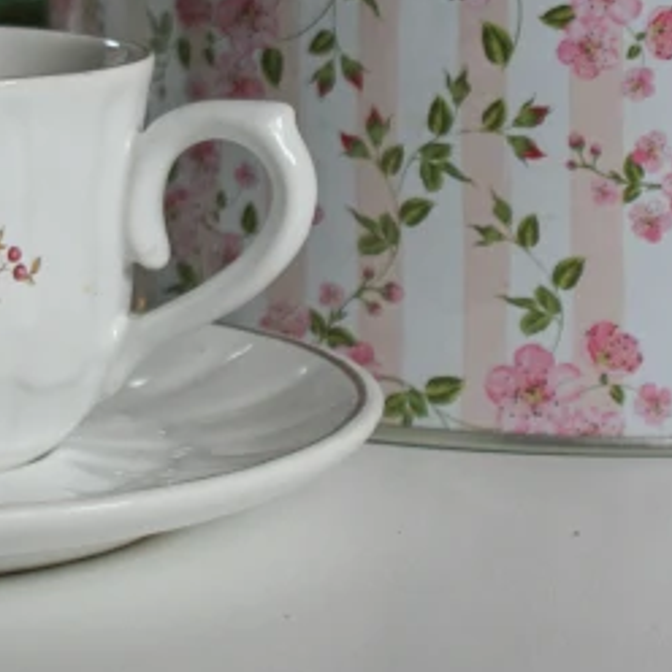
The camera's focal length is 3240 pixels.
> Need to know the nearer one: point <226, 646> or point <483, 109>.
Point <226, 646>.
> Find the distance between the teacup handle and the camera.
53.9cm.
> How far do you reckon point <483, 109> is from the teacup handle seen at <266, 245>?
5.2cm.
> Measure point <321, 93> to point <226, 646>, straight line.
12.7cm.
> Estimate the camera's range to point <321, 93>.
57.9cm.
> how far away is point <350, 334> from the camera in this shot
58.2cm.
